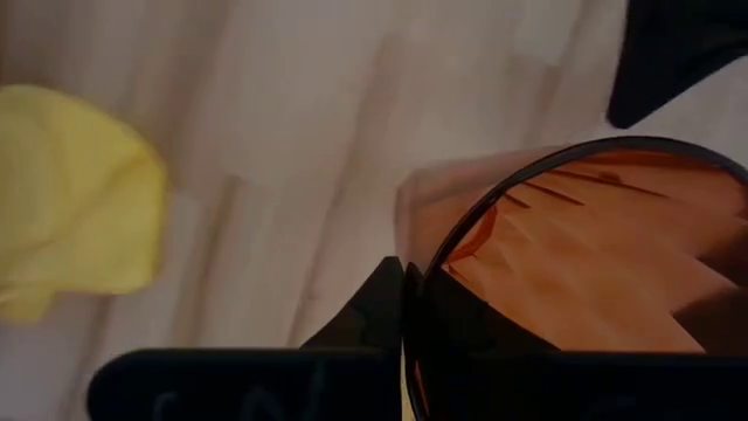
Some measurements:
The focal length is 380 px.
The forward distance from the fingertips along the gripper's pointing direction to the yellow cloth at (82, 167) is 15.4 cm.
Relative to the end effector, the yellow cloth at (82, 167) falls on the left.
